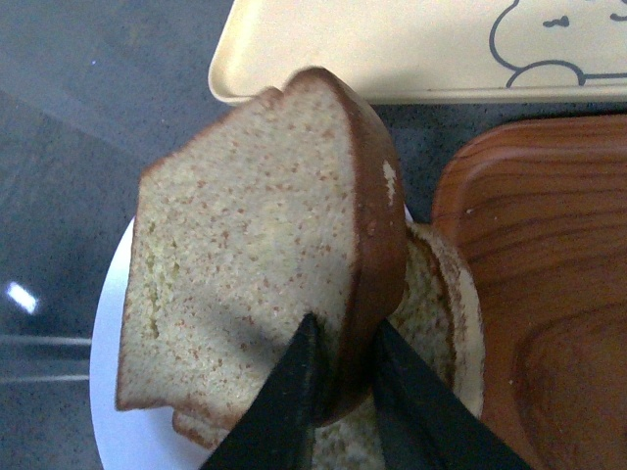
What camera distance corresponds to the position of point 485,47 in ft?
0.608

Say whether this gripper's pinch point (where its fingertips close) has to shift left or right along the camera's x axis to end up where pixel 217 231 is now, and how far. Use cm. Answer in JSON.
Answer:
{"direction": "left", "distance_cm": 4.0}

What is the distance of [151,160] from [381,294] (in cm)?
26.6

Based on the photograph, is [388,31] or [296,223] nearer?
[296,223]

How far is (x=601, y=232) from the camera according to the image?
0.462 feet

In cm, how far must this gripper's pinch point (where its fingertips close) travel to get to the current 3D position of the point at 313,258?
1.9

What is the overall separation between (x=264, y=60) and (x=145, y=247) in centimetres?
17.3

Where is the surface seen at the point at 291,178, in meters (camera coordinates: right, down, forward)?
(-0.006, -0.017, 0.111)

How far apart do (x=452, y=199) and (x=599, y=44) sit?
8.5 cm

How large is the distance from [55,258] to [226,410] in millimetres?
302

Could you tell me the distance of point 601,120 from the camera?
147mm

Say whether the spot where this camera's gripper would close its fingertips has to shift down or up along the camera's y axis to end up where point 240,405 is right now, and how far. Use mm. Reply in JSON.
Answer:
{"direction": "down", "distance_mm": 27}

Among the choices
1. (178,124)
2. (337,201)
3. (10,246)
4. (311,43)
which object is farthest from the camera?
(10,246)

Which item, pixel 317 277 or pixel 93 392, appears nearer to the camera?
pixel 317 277

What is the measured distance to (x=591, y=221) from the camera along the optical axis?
0.470ft

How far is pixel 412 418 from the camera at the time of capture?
72mm

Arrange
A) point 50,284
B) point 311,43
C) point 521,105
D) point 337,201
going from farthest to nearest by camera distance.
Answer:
1. point 50,284
2. point 311,43
3. point 521,105
4. point 337,201

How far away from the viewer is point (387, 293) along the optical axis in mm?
99

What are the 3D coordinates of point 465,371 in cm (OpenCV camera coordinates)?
(4.1, 3.6, 10.5)

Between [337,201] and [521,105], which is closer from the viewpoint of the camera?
[337,201]

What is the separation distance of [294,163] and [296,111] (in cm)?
1.6

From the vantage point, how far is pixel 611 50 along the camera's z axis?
6.13 inches

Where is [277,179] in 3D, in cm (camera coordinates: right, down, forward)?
(-1.1, -1.8, 11.5)

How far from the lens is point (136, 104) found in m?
0.342

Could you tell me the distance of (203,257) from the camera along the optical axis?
132mm

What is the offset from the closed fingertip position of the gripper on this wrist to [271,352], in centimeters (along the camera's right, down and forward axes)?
(-2.0, 0.9, 0.8)

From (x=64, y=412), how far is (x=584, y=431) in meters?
0.314
